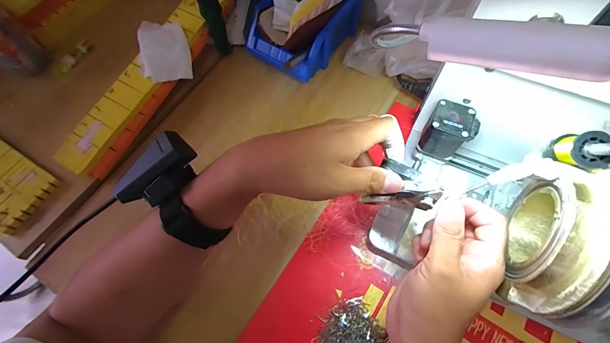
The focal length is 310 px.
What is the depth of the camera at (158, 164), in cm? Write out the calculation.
Edges: (118, 201), (184, 140)
Physical size ≈ 7.9 cm
Apparent size = √((184 − 118)² + (201 − 140)²) = 90 px
Depth = focal length × physical size ÷ apparent size = 310 × 7.9 ÷ 90 = 27.2 cm
